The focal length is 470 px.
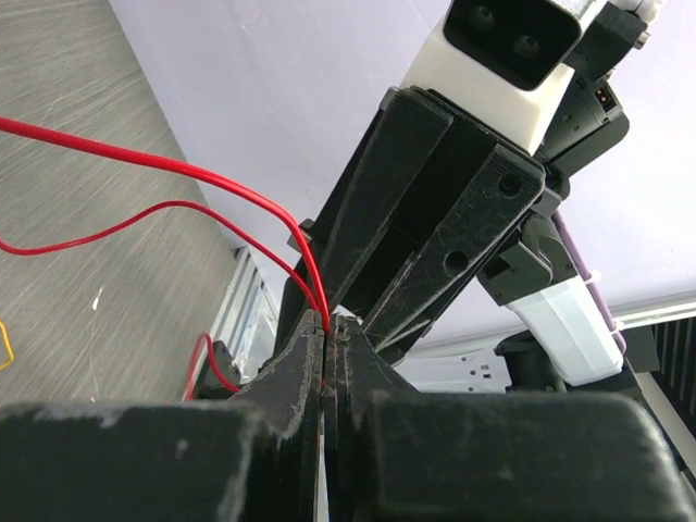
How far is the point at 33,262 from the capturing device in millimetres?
353

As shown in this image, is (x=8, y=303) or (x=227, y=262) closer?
(x=8, y=303)

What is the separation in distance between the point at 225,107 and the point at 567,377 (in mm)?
534

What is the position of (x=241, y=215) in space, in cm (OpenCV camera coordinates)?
(-16.8, -7.1, 74.1)

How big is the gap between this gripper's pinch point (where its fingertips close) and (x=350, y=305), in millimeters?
30

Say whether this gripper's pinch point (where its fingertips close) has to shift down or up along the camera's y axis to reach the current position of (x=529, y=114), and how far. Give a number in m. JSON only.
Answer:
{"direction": "up", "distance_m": 0.067}

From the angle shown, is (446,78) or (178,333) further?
(178,333)

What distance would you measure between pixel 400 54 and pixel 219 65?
0.784ft

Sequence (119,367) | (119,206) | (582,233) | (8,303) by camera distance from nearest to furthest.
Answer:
(8,303) → (119,367) → (119,206) → (582,233)

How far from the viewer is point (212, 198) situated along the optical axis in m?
0.698

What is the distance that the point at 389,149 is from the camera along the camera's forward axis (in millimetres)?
164

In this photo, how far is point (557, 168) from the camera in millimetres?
262

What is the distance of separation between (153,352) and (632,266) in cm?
70.0

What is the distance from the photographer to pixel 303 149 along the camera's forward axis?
2.230ft

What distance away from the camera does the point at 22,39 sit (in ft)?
1.288

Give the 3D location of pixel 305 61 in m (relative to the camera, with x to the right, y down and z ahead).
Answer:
(-0.057, -0.262, 0.615)

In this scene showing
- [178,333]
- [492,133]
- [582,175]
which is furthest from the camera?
[582,175]

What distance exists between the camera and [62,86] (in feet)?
1.408

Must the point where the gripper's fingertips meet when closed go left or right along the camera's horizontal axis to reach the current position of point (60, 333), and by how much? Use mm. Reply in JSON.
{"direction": "left", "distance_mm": 221}

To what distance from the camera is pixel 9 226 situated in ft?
1.111

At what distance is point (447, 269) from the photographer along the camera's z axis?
0.169 meters

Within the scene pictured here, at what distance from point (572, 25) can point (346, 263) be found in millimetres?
102

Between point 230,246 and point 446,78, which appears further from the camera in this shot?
point 230,246

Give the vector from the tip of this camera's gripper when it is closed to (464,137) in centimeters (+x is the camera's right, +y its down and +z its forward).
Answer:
(4.5, -6.0, 1.0)

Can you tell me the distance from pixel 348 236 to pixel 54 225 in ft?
1.070

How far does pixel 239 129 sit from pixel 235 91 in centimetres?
5.2

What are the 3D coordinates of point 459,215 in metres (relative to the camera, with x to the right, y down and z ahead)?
(0.039, -0.016, 0.164)
